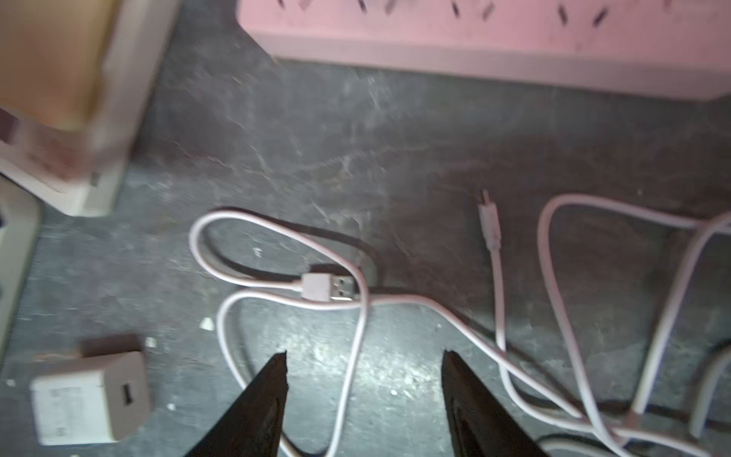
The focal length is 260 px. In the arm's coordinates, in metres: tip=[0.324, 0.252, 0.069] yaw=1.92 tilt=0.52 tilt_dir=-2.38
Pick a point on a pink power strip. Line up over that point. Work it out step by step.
Pink power strip: pixel (653, 48)
Spot straight below the gripper: (383, 318)
Error right in the picture ≈ 0.108 m
Error up in the picture ≈ 0.115 m
Picture right, in the arm's axes = (cos(yaw), sin(yaw)) = (cos(1.92), sin(1.92)) = (-0.342, 0.940)
Picture up, in the arm's axes = (-sin(yaw), cos(yaw)) = (-0.940, -0.342)
Move = error right × picture right + error up × picture up = 0.108 × (-0.342, 0.940) + 0.115 × (-0.940, -0.342) = (-0.145, 0.062) m
Goal = tip + move = (0.324, 0.252) + (-0.145, 0.062) = (0.179, 0.314) m
Length of the move = √((-0.145)² + 0.062²) = 0.158 m
Lined up to begin with (within 0.02 m)? 0.158 ≥ 0.02, so no
